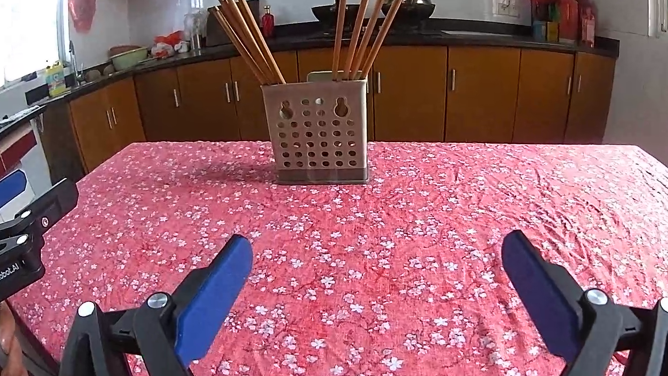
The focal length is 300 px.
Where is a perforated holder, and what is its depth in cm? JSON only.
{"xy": [317, 121], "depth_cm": 37.3}
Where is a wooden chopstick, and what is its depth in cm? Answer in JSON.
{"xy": [352, 77], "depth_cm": 34.9}
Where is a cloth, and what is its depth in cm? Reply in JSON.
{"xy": [379, 334], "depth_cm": 19.9}
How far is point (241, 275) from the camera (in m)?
0.095
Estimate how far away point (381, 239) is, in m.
0.304
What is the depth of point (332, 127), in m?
0.378
